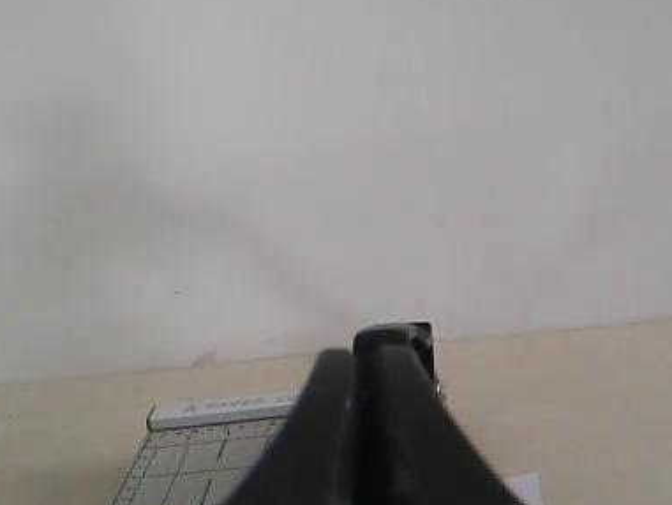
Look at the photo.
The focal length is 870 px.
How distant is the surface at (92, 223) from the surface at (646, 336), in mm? Roughly 433 mm
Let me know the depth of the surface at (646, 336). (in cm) Roughly 65.2 cm
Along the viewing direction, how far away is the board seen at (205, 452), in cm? Roughly 53.7 cm
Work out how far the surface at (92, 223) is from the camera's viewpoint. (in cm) Roughly 69.2 cm
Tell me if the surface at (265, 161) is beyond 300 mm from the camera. Yep
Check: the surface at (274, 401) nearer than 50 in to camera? Yep
